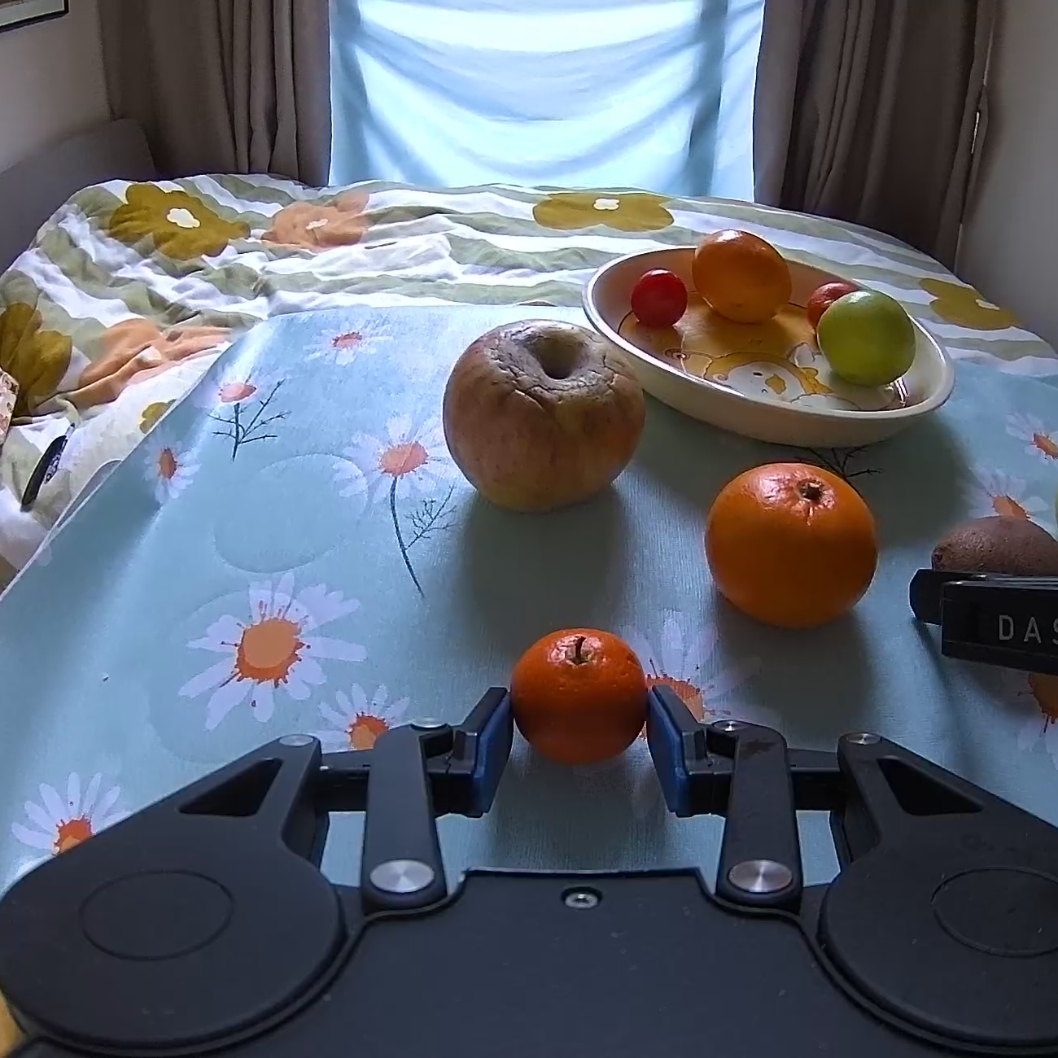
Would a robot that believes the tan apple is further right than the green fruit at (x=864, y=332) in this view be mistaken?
Yes
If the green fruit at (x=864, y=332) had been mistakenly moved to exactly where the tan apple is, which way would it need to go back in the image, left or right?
Right
